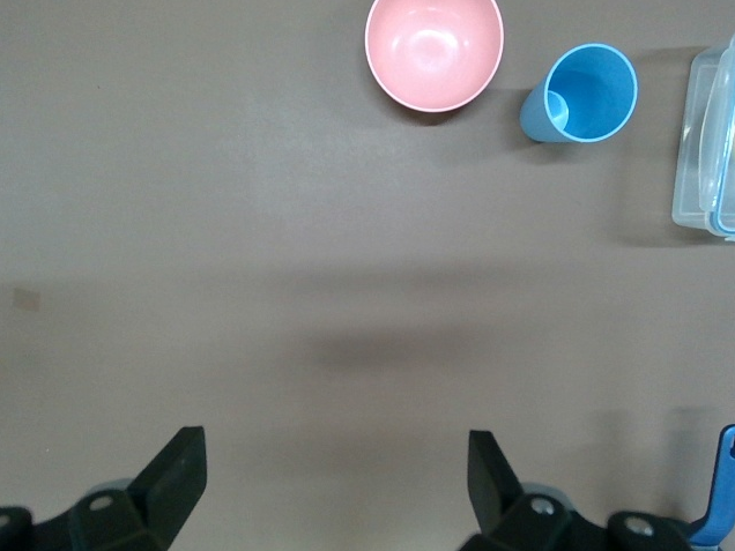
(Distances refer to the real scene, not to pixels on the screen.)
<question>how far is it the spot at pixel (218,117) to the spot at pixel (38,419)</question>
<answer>Somewhere around 43.3 cm.</answer>
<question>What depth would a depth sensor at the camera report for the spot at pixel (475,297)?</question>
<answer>Around 52.6 cm.</answer>
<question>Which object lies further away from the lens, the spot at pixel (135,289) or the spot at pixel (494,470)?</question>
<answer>The spot at pixel (135,289) is farther.</answer>
